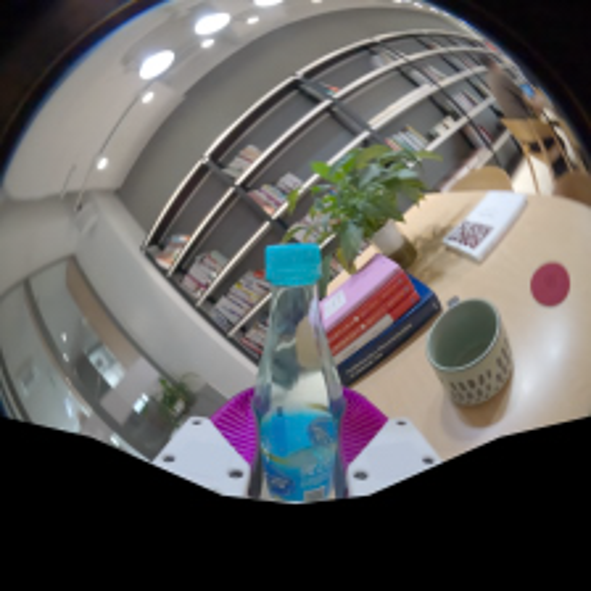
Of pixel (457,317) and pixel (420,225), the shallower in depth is pixel (457,317).
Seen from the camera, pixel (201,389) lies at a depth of 83.9 inches.
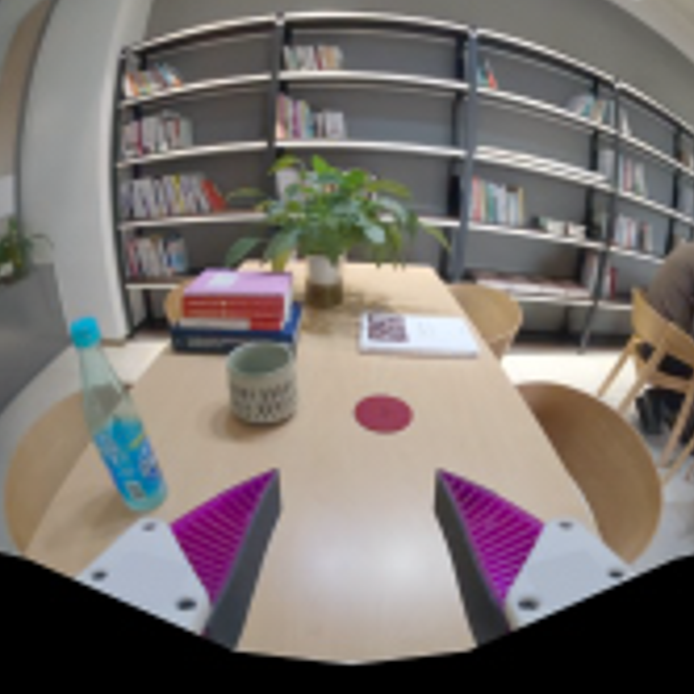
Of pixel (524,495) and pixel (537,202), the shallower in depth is pixel (524,495).
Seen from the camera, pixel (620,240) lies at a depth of 77.3 inches.
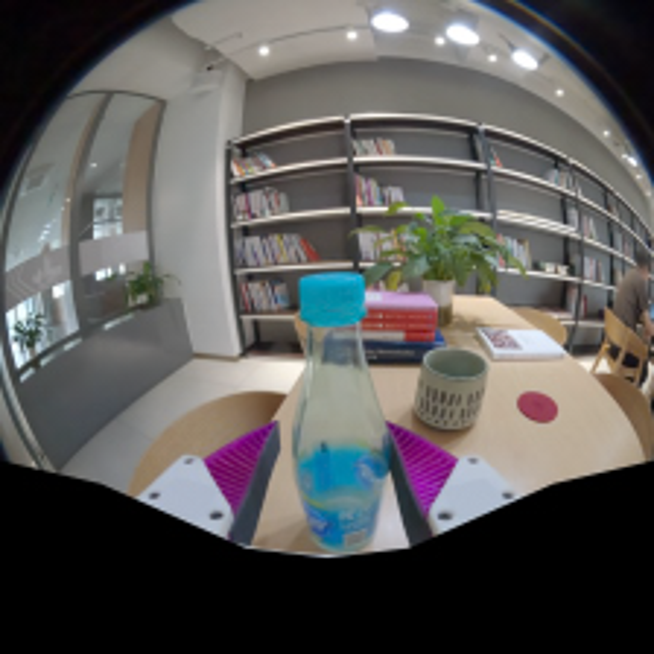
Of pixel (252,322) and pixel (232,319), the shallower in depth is pixel (232,319).
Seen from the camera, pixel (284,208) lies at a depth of 79.5 inches.
